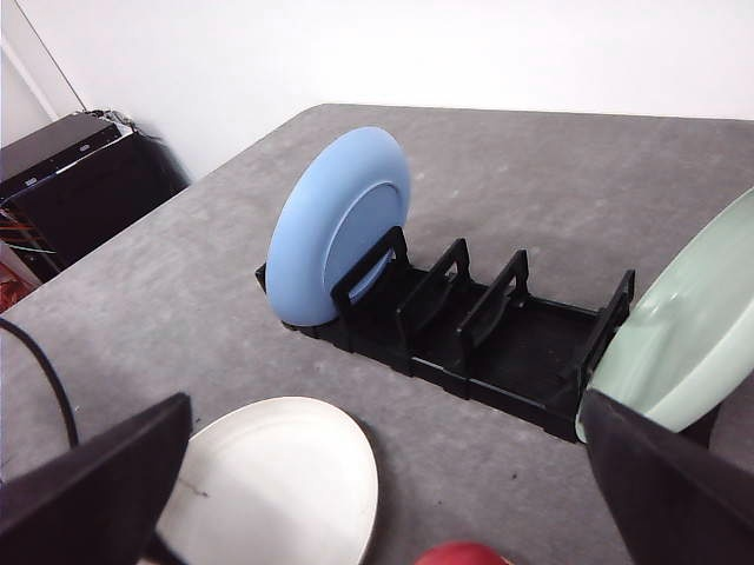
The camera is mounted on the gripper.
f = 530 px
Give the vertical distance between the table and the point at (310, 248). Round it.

~13 cm

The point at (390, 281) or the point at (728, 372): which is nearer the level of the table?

the point at (390, 281)

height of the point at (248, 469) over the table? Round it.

~0 cm

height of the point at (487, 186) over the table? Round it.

~0 cm

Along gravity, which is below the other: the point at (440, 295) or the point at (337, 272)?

the point at (440, 295)

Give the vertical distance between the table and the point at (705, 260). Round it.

~8 cm

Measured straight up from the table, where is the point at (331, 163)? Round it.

~18 cm

